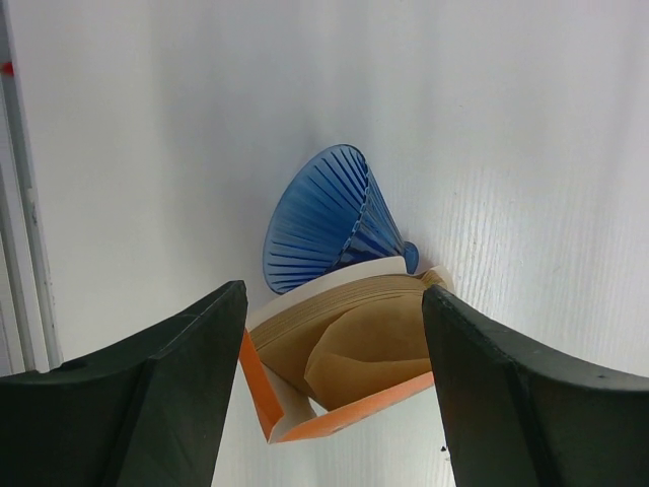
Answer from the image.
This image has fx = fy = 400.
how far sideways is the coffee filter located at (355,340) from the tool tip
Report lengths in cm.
About 1.3 cm to the right, I think.

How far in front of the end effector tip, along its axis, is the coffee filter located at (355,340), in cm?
About 1.5 cm, forward only.

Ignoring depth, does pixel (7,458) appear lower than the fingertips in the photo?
Yes.

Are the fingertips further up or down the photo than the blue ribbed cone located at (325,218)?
The fingertips are further down in the photo.

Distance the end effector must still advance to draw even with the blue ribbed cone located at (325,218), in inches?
Roughly 4.1 in ahead of the tips.

